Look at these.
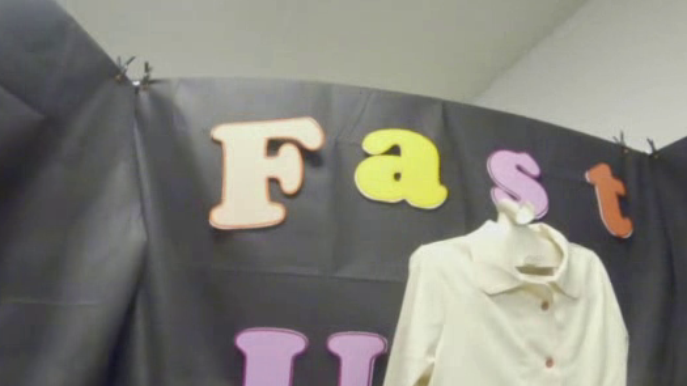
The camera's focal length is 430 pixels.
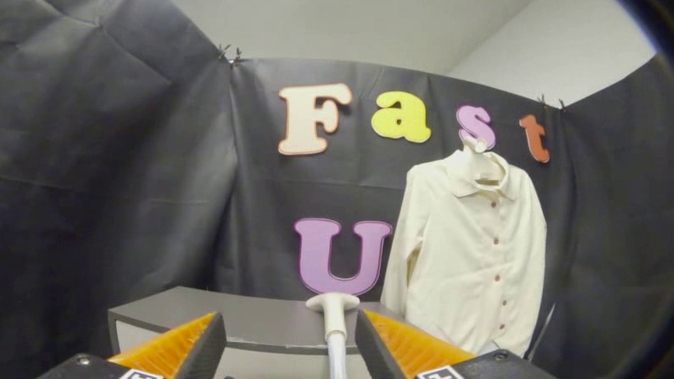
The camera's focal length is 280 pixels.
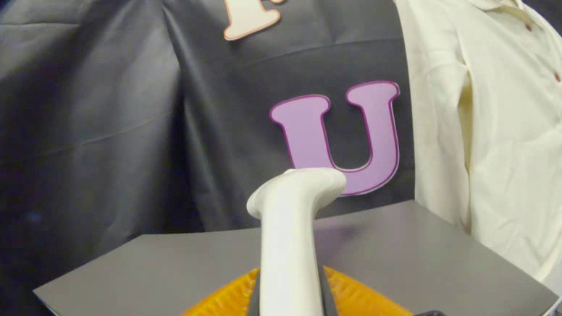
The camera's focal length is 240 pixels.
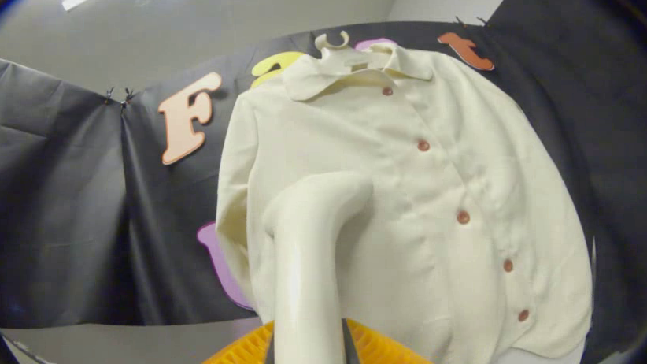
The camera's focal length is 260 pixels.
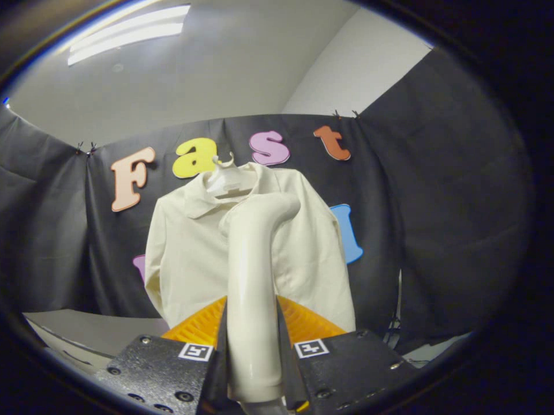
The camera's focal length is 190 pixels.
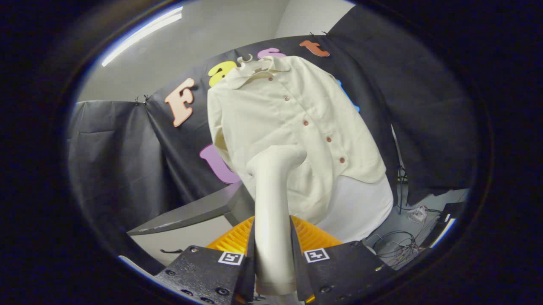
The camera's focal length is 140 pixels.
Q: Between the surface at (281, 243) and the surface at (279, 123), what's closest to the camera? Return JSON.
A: {"estimate": "surface at (281, 243)"}
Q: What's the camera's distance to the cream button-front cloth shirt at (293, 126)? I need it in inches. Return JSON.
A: {"estimate_in": 14.5}
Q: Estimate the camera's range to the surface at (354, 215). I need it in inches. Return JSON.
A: {"estimate_in": 11.9}
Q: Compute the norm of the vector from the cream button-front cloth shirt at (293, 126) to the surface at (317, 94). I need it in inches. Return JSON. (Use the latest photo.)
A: {"estimate_in": 6.1}
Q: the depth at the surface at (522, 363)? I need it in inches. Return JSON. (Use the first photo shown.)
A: {"estimate_in": 21.2}
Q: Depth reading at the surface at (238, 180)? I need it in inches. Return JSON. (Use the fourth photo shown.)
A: {"estimate_in": 10.7}
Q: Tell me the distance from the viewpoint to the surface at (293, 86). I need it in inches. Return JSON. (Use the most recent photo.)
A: {"estimate_in": 15.4}
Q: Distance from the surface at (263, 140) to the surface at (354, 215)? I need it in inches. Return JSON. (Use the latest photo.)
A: {"estimate_in": 13.9}
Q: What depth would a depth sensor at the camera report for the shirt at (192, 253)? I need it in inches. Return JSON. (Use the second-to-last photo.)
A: {"estimate_in": 13.5}
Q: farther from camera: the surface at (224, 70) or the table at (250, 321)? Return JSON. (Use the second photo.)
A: {"estimate": "surface at (224, 70)"}
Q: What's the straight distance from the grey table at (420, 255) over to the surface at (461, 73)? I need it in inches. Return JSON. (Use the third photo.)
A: {"estimate_in": 8.4}
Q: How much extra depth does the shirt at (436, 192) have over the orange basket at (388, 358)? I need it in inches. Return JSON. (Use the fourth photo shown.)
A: {"estimate_in": 6.5}
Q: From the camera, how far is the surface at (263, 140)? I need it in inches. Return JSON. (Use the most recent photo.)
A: {"estimate_in": 14.2}
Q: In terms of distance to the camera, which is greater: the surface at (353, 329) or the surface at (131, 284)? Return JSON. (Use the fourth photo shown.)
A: {"estimate": "surface at (131, 284)"}
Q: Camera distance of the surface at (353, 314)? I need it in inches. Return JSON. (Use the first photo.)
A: {"estimate_in": 33.6}
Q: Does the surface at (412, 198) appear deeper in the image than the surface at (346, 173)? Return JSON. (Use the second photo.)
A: {"estimate": false}
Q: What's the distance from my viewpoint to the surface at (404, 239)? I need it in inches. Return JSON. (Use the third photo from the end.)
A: {"estimate_in": 9.0}
